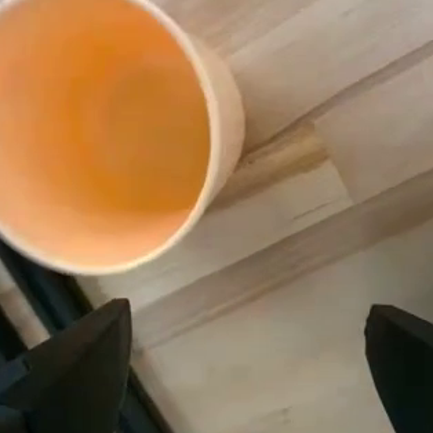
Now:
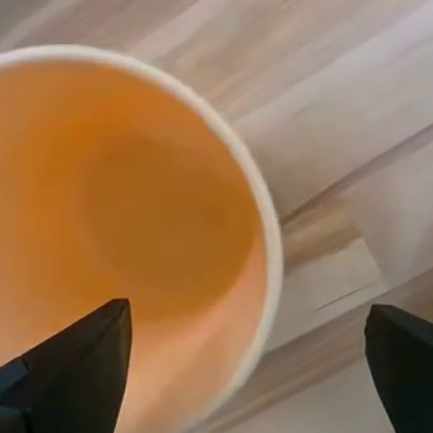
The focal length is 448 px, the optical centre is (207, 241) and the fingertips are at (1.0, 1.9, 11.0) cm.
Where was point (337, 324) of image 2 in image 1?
[309, 233]
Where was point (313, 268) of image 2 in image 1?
[290, 183]
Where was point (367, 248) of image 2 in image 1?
[335, 169]
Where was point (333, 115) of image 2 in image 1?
[310, 51]
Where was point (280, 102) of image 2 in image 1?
[267, 39]
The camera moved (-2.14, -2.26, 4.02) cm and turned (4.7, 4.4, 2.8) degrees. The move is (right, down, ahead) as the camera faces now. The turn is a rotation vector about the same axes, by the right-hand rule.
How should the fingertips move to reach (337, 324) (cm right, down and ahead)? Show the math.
Same point in image 1: (309, 233)
Lens distortion: small
With the camera's turn undone = (309, 233) rotated by (-4.7, -4.4, -2.8) degrees = (274, 266)
Shift in x = 274 - 337 = -63 px
Pixels from centre = 274 - 207 = 67 px
Depth = (focal length * move right - pixels from centre * move ahead) / shift = (448 * (-2.14) - 67 * 4.02) / (-63) = (-958.72 - 269.34) / (-63) = -1228.06 / (-63) = 19.5 cm
Right of the camera = (x - centre x) * depth / focal length = (337 - 207) * 19.5 / 448 = 5.7 cm
Down from the camera = (y - centre y) * depth / focal length = (324 - 241) * 19.5 / 448 = 3.6 cm
From the fingertips = (right, down, depth) - fingertips = (5.7, 3.6, 19.5) - (1.0, 1.9, 11.0) = (4.7, 1.7, 8.5) cm
Is that point where the fingertips would close? no
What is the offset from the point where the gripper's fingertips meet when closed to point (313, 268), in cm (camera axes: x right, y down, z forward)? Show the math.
Same point in image 1: (290, 183)
Lens distortion: small
With the camera's turn undone = (290, 183) rotated by (-4.7, -4.4, -2.8) degrees = (252, 217)
Shift in x = 252 - 313 = -61 px
Pixels from centre = 252 - 207 = 45 px
Depth = (focal length * move right - pixels from centre * move ahead) / shift = (448 * (-2.14) - 45 * 4.02) / (-61) = (-958.72 - 180.9) / (-61) = -1139.62 / (-61) = 18.7 cm
Right of the camera = (x - centre x) * depth / focal length = (313 - 207) * 18.7 / 448 = 4.4 cm
Down from the camera = (y - centre y) * depth / focal length = (268 - 241) * 18.7 / 448 = 1.1 cm
From the fingertips = (right, down, depth) - fingertips = (4.4, 1.1, 18.7) - (1.0, 1.9, 11.0) = (3.4, -0.8, 7.7) cm
Is that point where the fingertips would close? no
